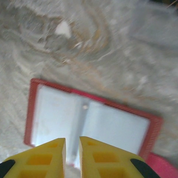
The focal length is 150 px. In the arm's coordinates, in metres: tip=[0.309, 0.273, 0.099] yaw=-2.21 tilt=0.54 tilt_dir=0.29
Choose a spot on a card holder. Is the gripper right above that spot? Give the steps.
Card holder: at (89, 118)
Where the gripper would land: (101, 112)
Offset right in the image ≈ -0.014 m
Offset up in the image ≈ -0.009 m
Image right, in the arm's axes = (cos(yaw), sin(yaw)) = (cos(-2.21), sin(-2.21)) = (-0.597, -0.803)
Image up, in the arm's axes = (-sin(yaw), cos(yaw)) = (0.803, -0.597)
Move = offset right × image right + offset up × image up = -0.014 × (-0.597, -0.803) + (-0.009) × (0.803, -0.597) = (0.001, 0.017) m
Target = tip + move = (0.309, 0.273) + (0.001, 0.017) = (0.310, 0.290) m
Length of the move = √(0.001² + 0.017²) = 0.017 m
Lined up (within 0.02 m)? 0.017 < 0.02, so yes
